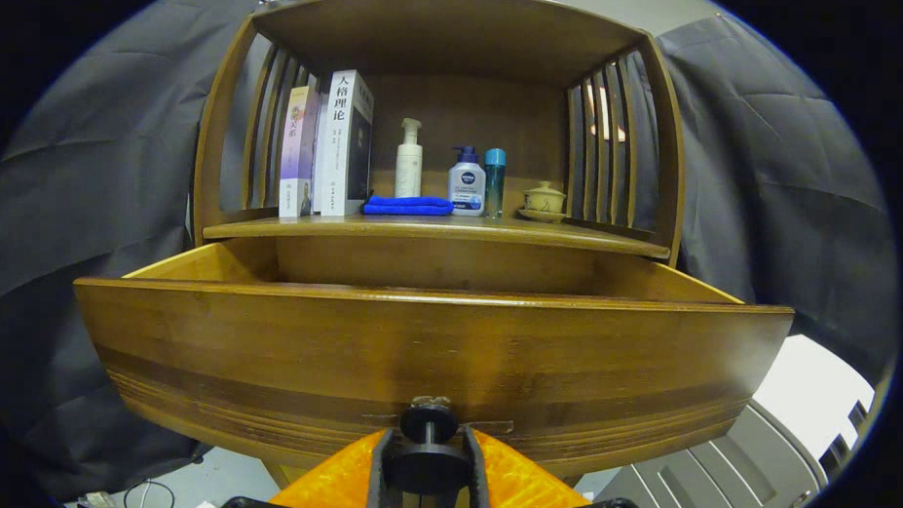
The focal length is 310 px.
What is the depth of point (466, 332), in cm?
13.0
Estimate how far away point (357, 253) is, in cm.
42.7
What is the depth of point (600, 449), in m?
0.156
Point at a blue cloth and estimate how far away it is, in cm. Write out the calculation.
Pixel: (384, 205)
Endpoints: (365, 204), (452, 206)
Span in the image = sqrt((452 - 365)^2 + (206 - 204)^2) = 87 px
Physical span ≈ 13.4 cm
Distance from the camera = focal length * physical span / span in the image = 310 * 13.4 / 87 = 47.7 cm
